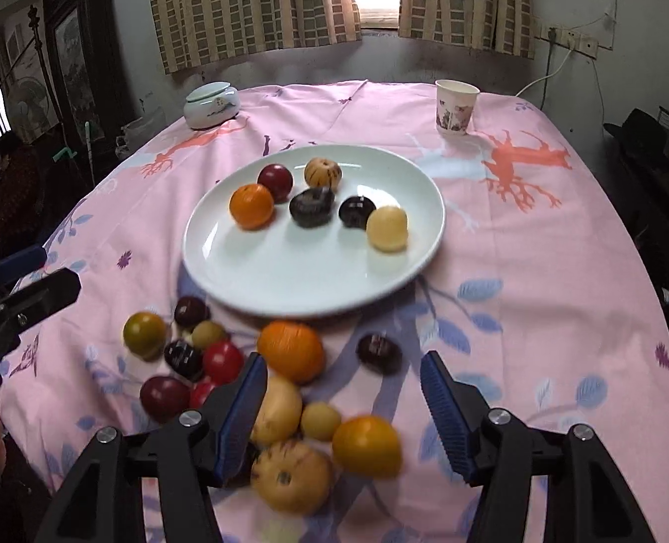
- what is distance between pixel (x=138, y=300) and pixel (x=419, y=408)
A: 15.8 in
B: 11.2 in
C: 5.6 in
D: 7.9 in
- B
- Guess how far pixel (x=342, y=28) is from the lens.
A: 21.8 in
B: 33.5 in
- B
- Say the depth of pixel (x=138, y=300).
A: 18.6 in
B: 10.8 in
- B
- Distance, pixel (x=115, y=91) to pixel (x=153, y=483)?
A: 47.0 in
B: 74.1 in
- B
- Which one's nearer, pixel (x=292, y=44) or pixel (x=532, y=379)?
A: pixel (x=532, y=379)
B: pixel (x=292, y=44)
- A
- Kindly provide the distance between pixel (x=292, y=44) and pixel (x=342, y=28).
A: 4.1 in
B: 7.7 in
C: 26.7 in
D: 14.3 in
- B
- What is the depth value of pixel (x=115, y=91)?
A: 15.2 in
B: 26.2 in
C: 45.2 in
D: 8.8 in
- C
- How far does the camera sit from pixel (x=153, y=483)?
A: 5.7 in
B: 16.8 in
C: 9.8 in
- A
